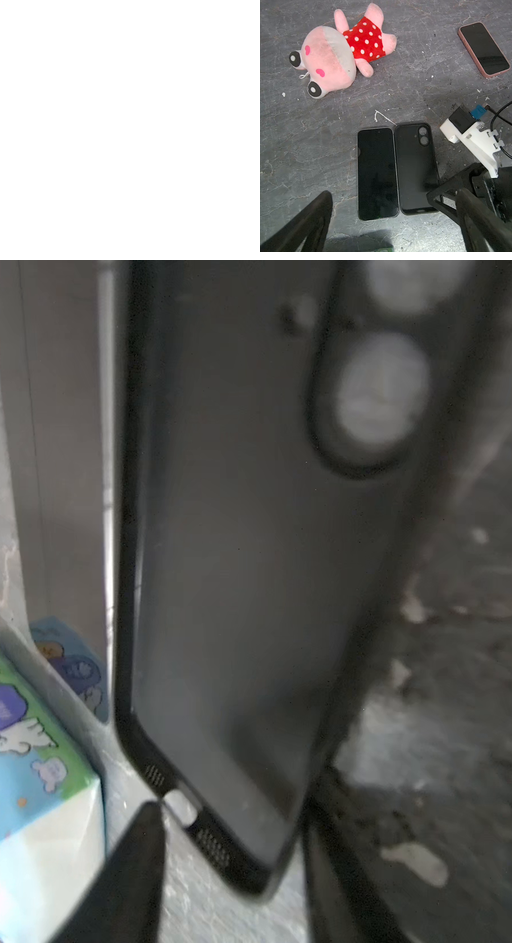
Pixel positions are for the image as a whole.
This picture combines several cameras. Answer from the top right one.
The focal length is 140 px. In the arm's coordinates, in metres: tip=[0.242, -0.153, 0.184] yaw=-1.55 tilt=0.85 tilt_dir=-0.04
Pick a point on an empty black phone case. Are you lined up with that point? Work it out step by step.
Empty black phone case: at (415, 168)
Where the gripper would land if lowered vertically: (388, 187)
Gap right in the picture ≈ 0.050 m
Gap up in the picture ≈ 0.031 m
Picture right, in the arm's axes = (cos(yaw), sin(yaw)) = (cos(-1.55), sin(-1.55)) = (0.021, -1.000)
Picture up, in the arm's axes = (-sin(yaw), cos(yaw)) = (1.000, 0.021)
Move = gap right × picture right + gap up × picture up = 0.050 × (0.021, -1.000) + 0.031 × (1.000, 0.021) = (0.032, -0.049) m
New position = tip + move = (0.242, -0.153) + (0.032, -0.049) = (0.274, -0.202) m
Distance to move = √(0.032² + (-0.049)²) = 0.059 m
Lined up (within 0.02 m)? 0.059 ≥ 0.02, so no
